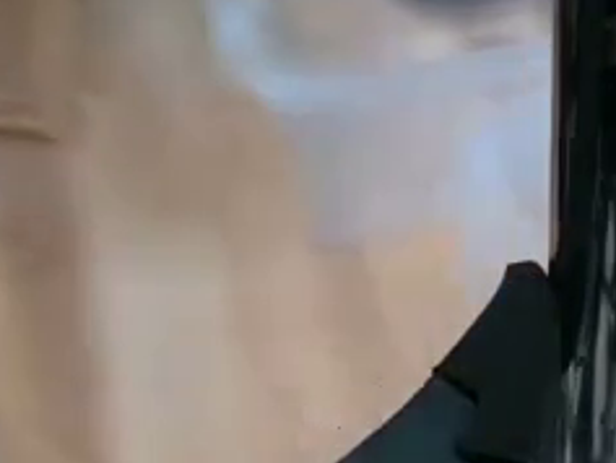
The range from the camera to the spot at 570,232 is 9.3 cm.
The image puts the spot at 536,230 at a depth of 45.5 cm.
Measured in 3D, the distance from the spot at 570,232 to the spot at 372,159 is 34.5 cm.
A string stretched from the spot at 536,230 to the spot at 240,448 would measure 18.6 cm.
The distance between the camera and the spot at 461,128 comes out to 45.9 cm.
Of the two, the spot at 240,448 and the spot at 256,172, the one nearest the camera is the spot at 240,448.
